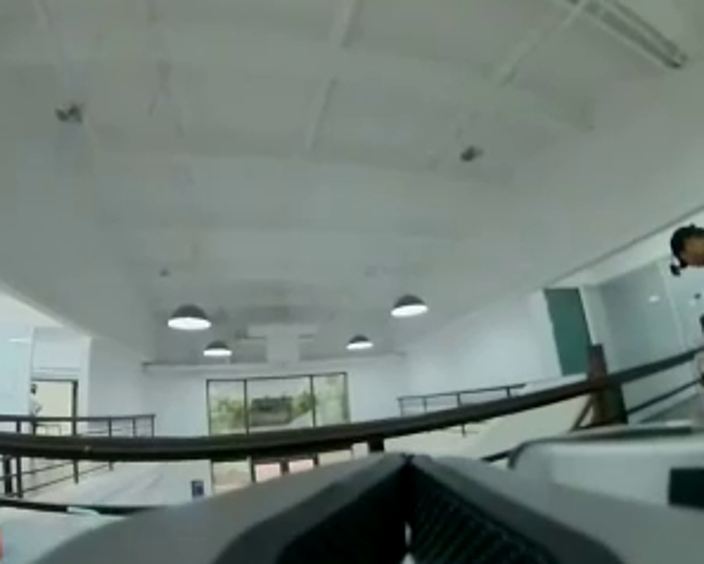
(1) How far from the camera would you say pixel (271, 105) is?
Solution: The depth is 11.1 ft.
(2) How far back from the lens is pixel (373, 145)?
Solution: It's 13.2 ft away.
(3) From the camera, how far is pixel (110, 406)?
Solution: Close to 19.5 ft.
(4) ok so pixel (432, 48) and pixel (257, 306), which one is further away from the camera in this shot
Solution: Pixel (257, 306), by depth.
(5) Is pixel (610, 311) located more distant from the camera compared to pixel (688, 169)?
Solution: Yes.
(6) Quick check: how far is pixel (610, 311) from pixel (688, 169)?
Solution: I get 11.8 ft.
